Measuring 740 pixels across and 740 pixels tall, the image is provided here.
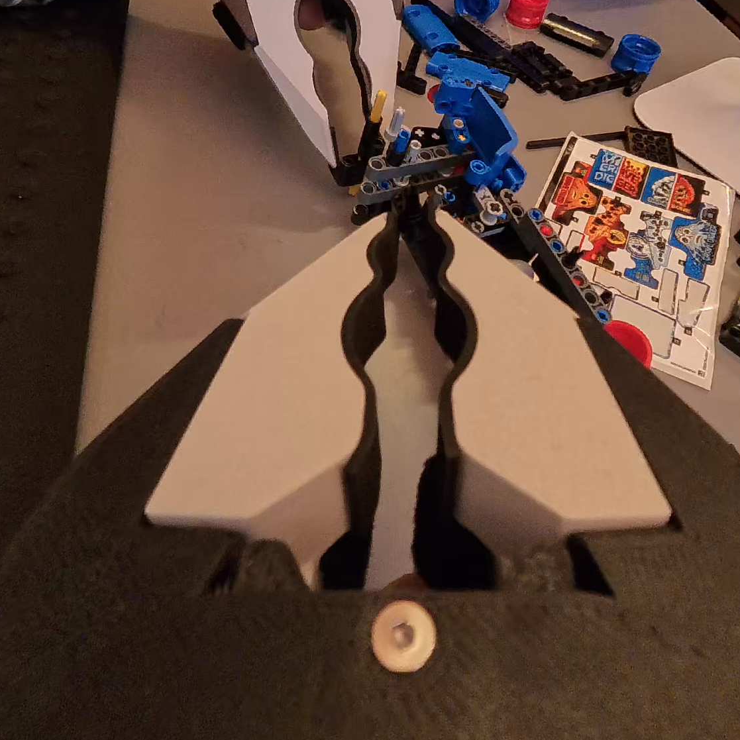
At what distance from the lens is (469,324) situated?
9.4cm

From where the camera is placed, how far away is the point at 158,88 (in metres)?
0.308

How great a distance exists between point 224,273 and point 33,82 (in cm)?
15.5

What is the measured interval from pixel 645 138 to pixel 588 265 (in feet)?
0.415

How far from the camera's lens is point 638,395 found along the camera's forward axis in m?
0.079

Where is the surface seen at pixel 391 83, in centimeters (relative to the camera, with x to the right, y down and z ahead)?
(1.0, -14.0, 23.5)

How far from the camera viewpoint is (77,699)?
5.4cm

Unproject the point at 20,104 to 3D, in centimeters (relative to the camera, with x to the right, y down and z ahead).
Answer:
(-17.7, -13.8, 26.4)

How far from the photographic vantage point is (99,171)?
0.265 meters

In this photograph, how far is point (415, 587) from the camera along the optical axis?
200mm

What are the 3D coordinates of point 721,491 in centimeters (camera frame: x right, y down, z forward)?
(4.4, 1.4, 6.8)

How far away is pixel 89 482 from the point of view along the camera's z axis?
74mm

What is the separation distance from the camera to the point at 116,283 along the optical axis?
24.5 centimetres

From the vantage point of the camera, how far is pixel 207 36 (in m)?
0.337
